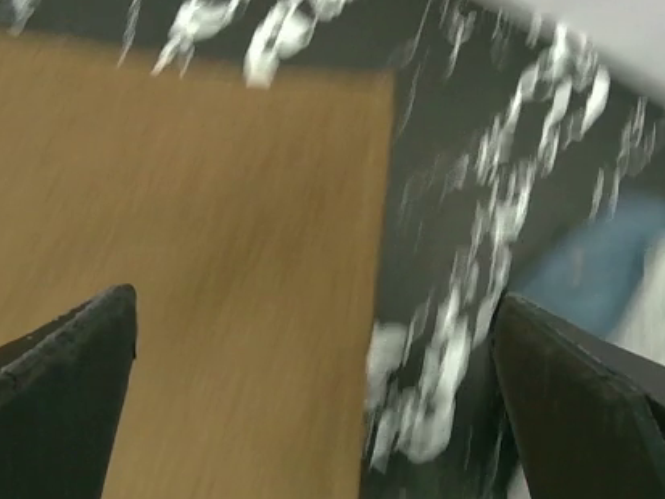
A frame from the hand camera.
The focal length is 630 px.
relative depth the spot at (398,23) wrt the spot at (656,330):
0.092m
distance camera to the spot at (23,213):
0.277m
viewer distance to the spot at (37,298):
0.269m
